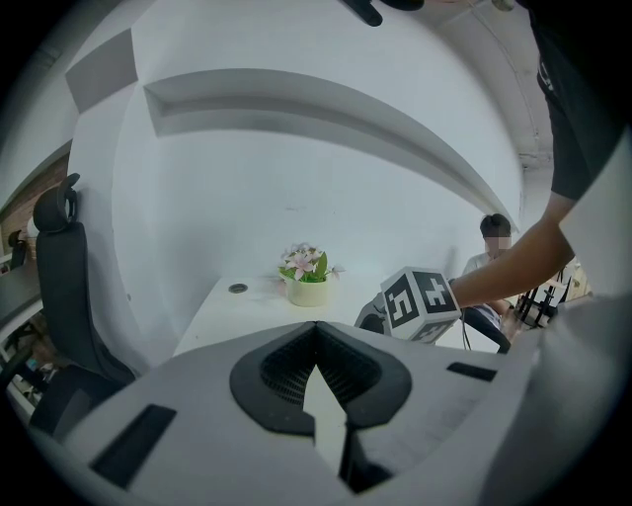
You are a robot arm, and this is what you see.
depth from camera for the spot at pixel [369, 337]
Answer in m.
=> 0.080 meters
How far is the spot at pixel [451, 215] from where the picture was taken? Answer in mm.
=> 810 millimeters
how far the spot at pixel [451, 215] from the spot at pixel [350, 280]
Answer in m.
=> 0.898 meters
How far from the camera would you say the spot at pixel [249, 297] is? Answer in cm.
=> 45.0 centimeters
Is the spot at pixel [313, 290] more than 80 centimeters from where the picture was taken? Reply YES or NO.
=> NO
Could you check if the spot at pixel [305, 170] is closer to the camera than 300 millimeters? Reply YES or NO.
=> NO
